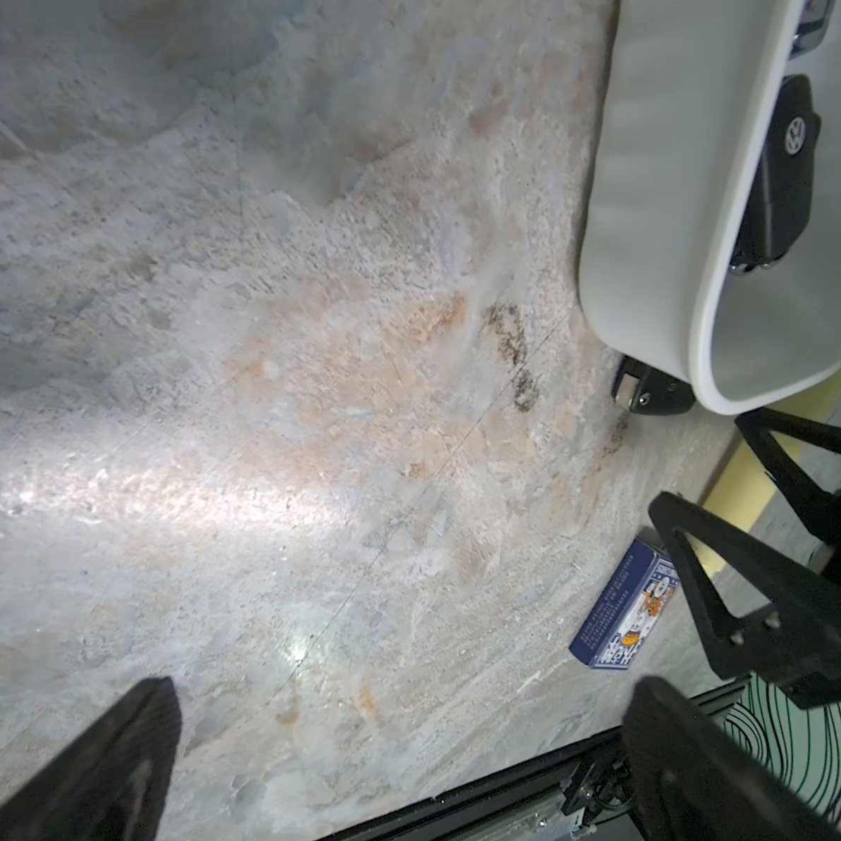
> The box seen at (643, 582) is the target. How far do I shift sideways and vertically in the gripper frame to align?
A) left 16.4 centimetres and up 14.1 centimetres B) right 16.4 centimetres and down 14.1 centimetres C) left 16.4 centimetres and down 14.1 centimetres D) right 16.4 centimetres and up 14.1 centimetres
B
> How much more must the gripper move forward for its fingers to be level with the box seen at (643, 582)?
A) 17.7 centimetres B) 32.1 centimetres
A
